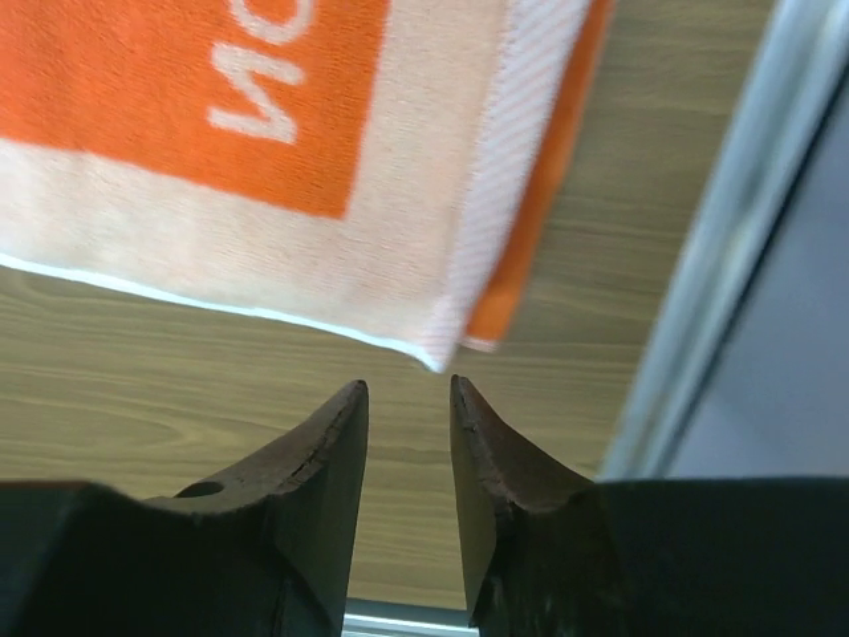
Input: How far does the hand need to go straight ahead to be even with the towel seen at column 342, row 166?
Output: 6.6 cm
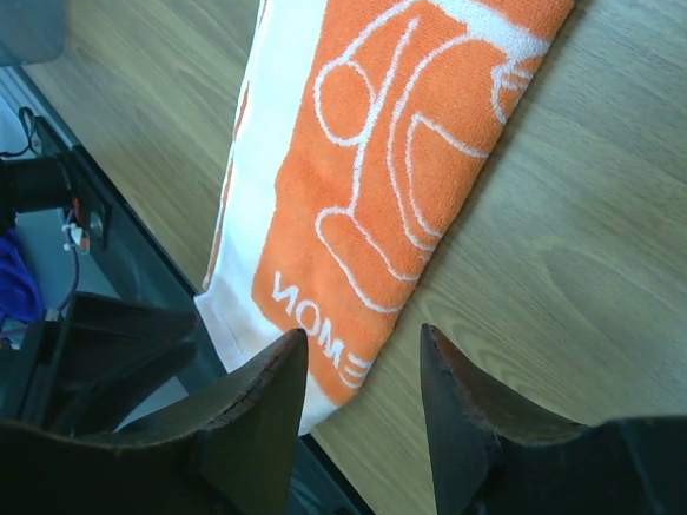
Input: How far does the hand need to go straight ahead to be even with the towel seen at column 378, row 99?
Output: 14.1 cm
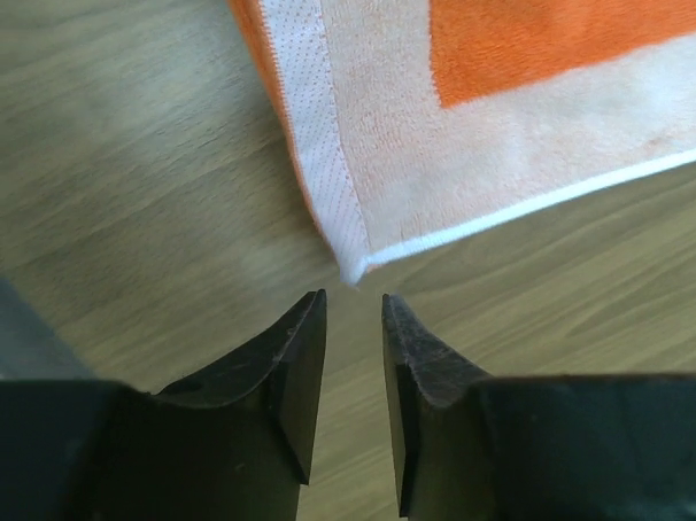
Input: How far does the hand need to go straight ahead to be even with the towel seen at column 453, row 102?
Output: 5.5 cm
